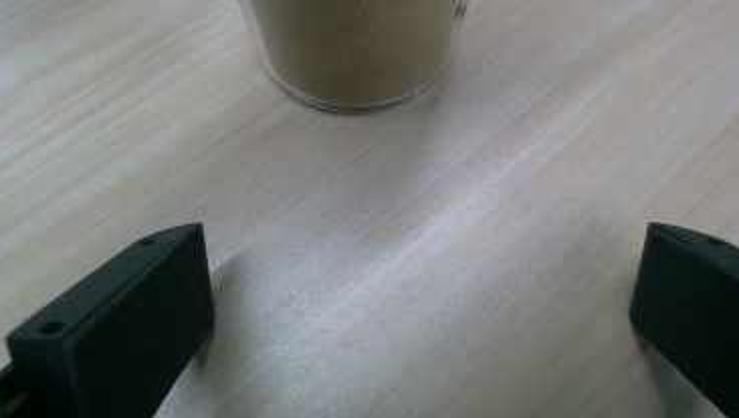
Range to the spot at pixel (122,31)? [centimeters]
18.0 centimeters.
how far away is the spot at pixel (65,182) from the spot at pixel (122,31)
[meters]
0.071 meters.
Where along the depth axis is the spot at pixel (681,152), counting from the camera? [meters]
0.149 meters.
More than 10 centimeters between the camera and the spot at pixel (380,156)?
Yes.
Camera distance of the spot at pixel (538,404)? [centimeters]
11.7 centimeters.
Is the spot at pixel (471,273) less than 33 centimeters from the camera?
Yes.
